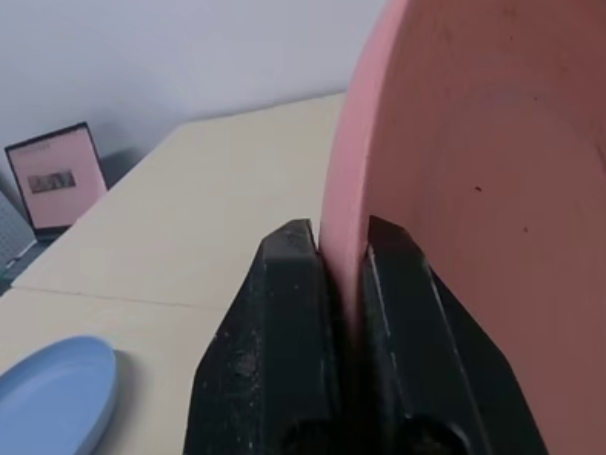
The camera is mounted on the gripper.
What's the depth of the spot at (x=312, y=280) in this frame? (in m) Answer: 0.073 m
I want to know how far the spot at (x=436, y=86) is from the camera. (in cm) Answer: 13.2 cm
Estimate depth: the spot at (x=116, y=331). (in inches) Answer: 21.8 in
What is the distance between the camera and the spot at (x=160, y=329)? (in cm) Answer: 52.1 cm
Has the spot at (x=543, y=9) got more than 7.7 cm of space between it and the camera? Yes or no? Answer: yes
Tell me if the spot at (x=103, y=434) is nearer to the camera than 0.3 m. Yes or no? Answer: no
